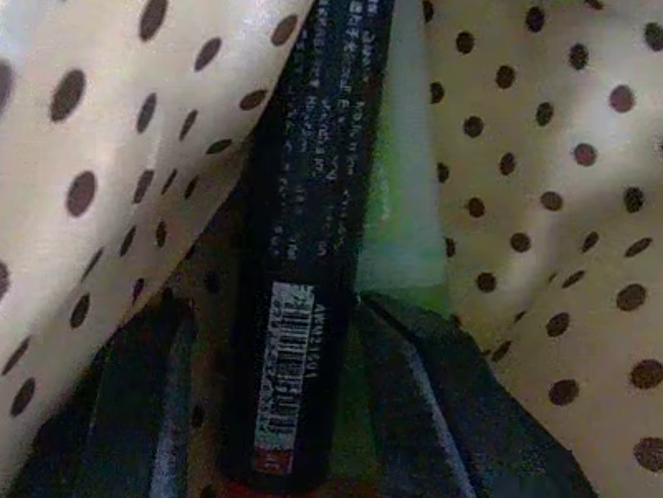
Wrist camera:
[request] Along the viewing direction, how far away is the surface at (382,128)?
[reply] 11.1 centimeters
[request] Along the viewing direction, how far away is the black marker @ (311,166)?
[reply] 10.1 centimeters
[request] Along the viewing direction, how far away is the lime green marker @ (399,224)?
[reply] 11.3 centimeters
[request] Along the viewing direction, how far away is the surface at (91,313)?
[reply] 7.0 centimeters
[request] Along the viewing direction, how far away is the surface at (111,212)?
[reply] 6.5 centimeters
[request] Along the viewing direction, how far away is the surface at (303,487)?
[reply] 11.4 centimeters
